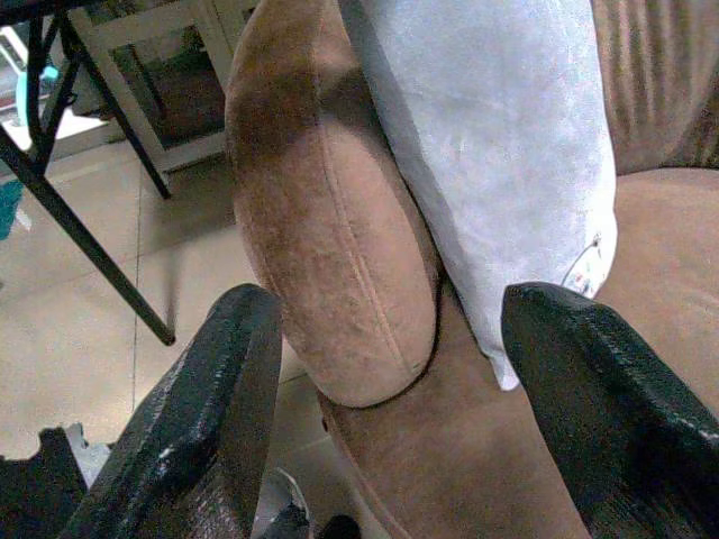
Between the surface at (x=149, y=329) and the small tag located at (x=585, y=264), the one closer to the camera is the small tag located at (x=585, y=264).
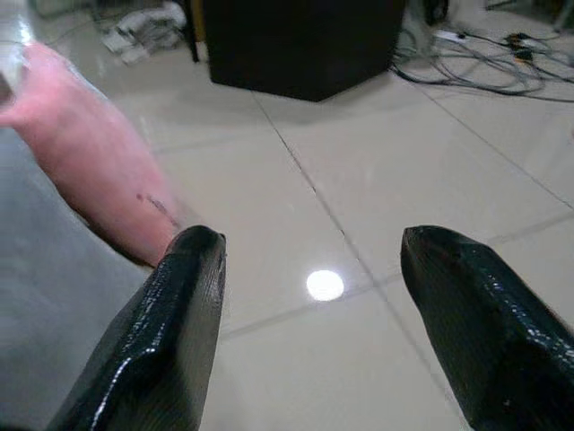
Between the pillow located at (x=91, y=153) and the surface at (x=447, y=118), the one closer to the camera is the pillow located at (x=91, y=153).
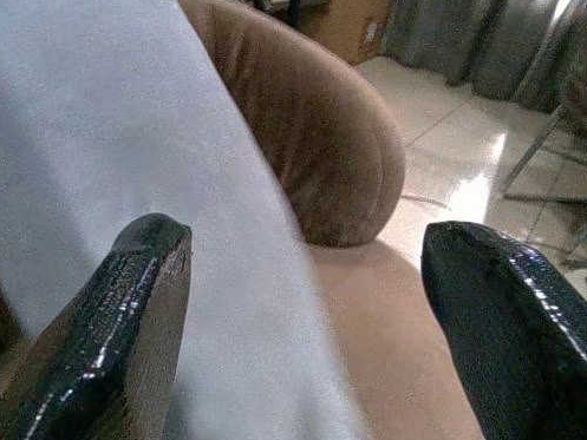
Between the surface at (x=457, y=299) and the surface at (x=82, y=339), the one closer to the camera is the surface at (x=82, y=339).
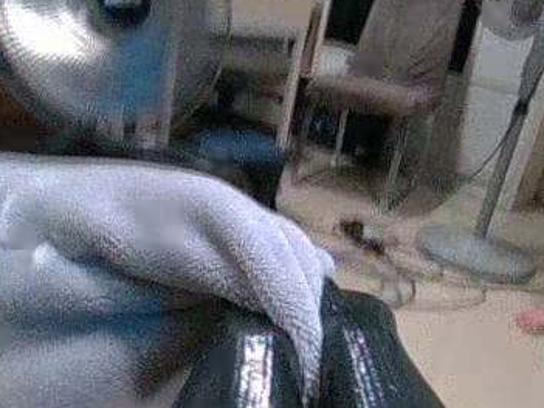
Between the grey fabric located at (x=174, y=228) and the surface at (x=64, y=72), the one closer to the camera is the grey fabric located at (x=174, y=228).
